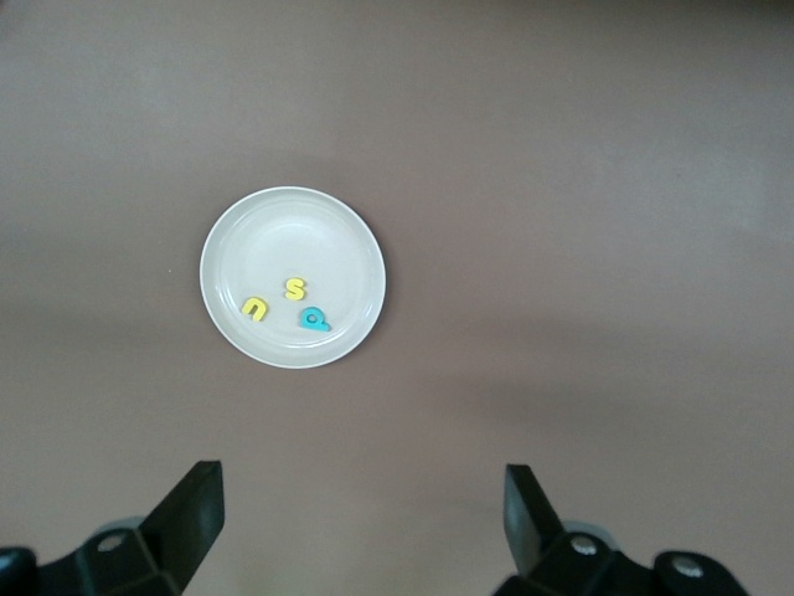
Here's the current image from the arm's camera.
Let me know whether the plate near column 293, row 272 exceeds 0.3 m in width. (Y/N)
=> N
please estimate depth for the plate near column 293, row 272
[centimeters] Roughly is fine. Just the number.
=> 53
